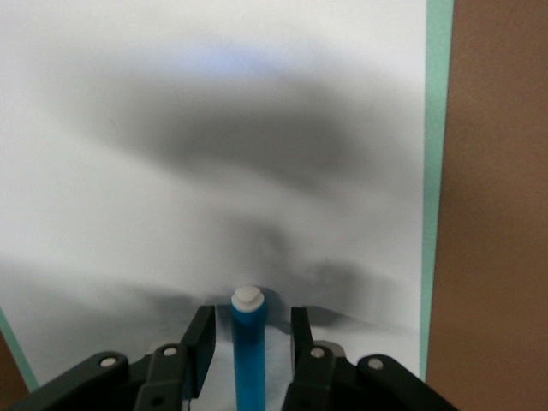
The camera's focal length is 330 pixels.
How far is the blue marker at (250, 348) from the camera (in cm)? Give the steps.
True size ≈ 1.5 cm
Edges: (233, 348), (265, 348)
Size in pixels = 265 - 233 = 32 px
Depth = focal length * true size / size in pixels = 330 * 1.5 / 32 = 15.5 cm
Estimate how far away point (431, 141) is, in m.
0.134
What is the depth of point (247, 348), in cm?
15.5
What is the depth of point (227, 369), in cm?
17.7
